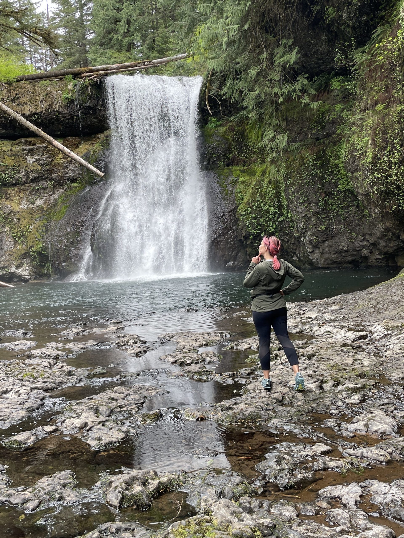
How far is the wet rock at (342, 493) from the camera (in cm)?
285.5
